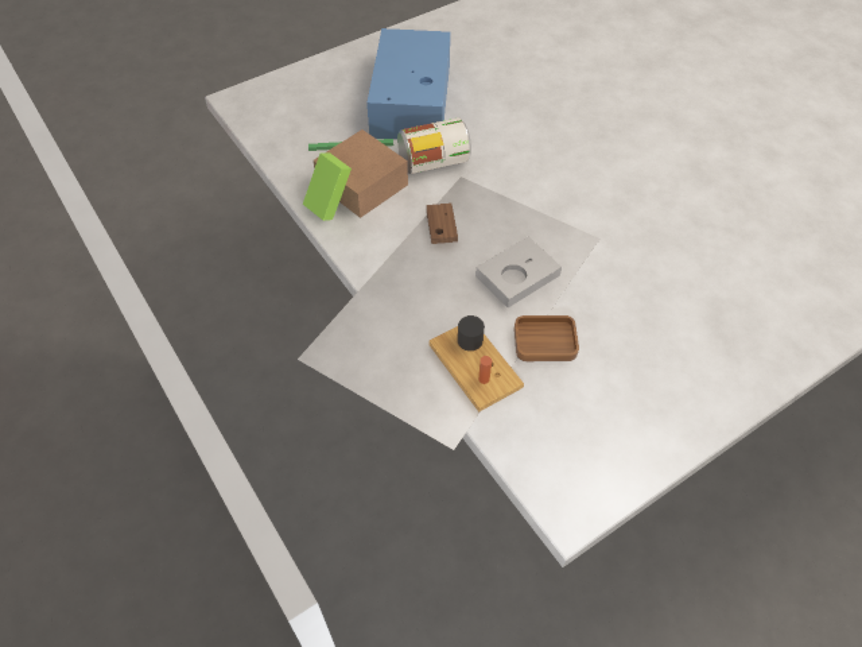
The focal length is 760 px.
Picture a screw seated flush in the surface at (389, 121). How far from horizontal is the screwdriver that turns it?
Roughly 0°
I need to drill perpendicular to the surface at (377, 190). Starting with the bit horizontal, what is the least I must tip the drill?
Roughly 1°
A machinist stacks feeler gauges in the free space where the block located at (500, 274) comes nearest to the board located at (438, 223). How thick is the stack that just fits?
Roughly 71 millimetres
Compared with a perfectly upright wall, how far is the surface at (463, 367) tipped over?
Roughly 90°
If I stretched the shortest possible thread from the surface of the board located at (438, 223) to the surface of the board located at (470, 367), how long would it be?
Roughly 161 millimetres
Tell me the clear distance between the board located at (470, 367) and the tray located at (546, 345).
Roughly 23 millimetres
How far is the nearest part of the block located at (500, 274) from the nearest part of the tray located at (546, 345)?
Roughly 30 millimetres
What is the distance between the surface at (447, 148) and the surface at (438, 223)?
Roughly 136 millimetres
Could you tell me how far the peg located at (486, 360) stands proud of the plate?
Roughly 46 millimetres
